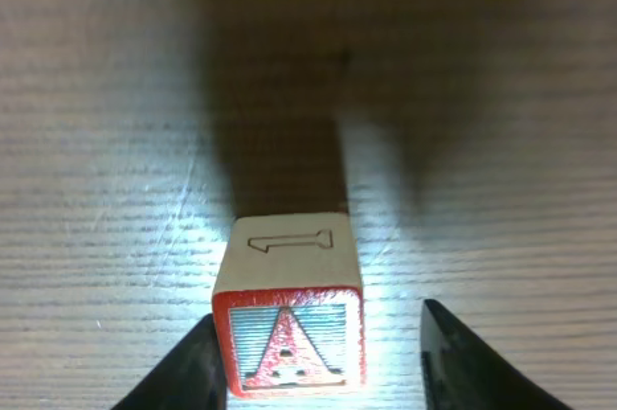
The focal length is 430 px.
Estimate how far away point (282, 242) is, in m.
0.098
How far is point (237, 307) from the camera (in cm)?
8.4
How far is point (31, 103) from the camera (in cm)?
9.7
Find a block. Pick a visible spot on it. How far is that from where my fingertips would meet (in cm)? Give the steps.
Where the fingertips would meet: at (310, 344), depth ~ 9.5 cm
Block: at (286, 294), depth ~ 8.3 cm
Forward = object depth - fingertip depth = 8.3 - 9.5 = -1.2 cm
Right of the fingertips ~ -0.5 cm
Down from the fingertips ~ -1.4 cm
Distance = sqrt(forward**2 + right**2 + down**2) = sqrt((-1.2)**2 + (-0.5)**2 + (-1.4)**2) = 1.9 cm
